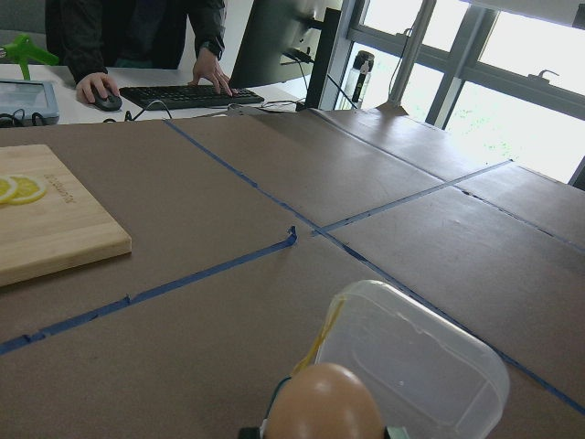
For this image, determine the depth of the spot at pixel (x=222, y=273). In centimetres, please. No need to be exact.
44 centimetres

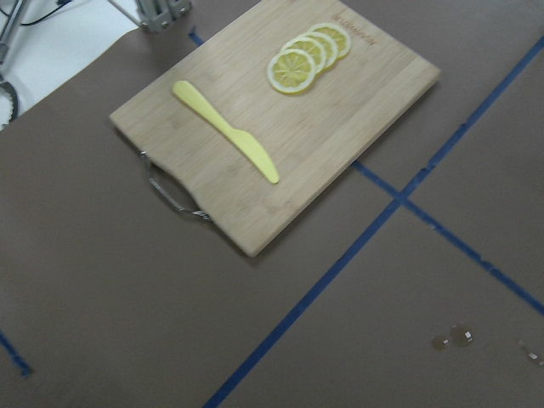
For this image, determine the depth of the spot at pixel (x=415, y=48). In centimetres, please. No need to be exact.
52 centimetres

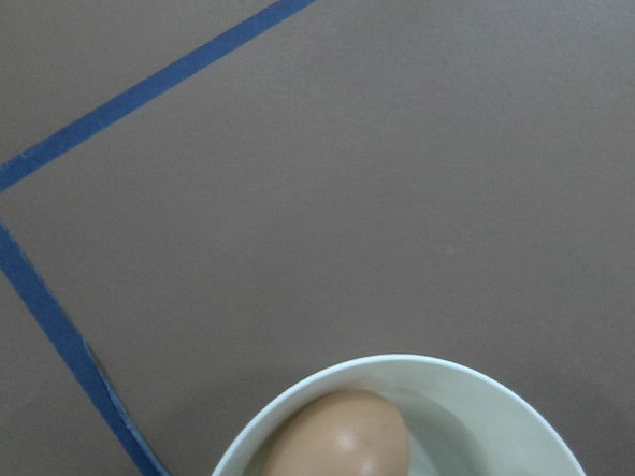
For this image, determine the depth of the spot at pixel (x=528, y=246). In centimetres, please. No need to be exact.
22 centimetres

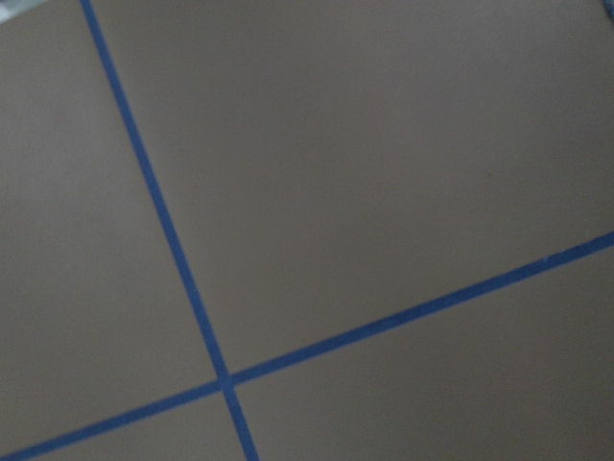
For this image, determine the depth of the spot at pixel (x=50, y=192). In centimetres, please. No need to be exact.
38 centimetres

